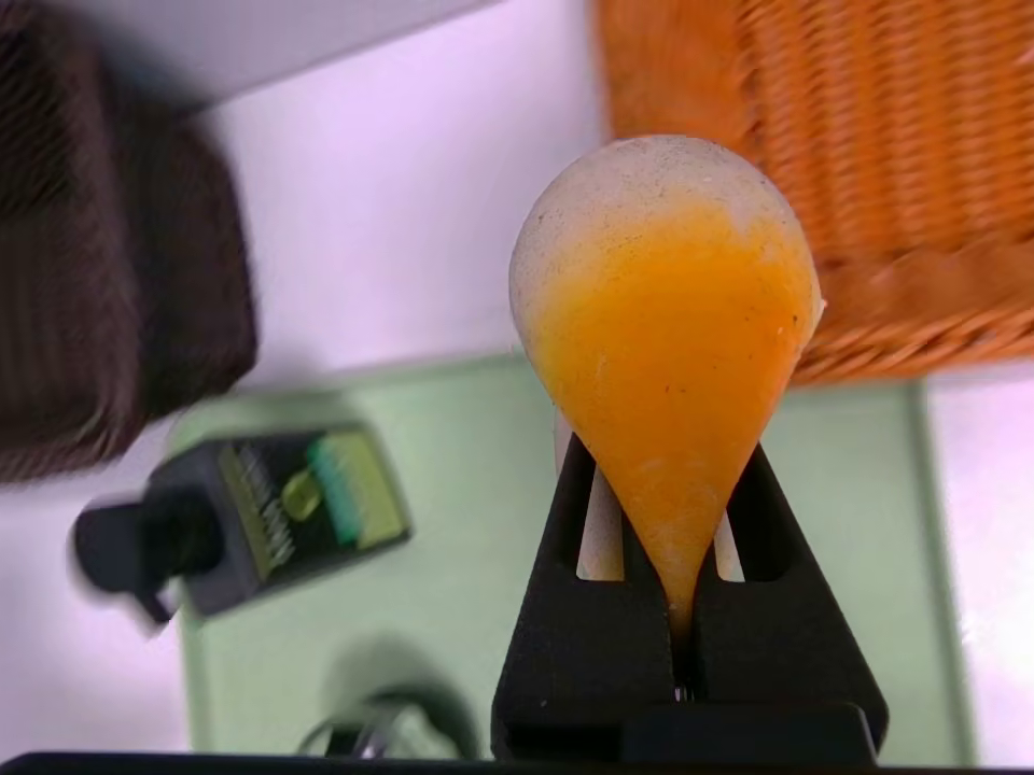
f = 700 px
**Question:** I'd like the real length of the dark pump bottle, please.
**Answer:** 124mm

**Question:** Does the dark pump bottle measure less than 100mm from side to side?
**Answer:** yes

